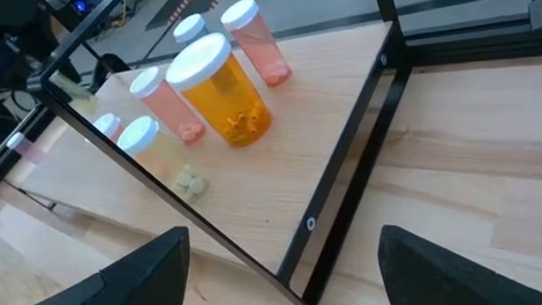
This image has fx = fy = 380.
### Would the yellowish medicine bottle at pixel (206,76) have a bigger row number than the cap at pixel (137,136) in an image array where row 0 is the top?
no

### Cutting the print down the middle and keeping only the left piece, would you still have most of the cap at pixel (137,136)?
yes

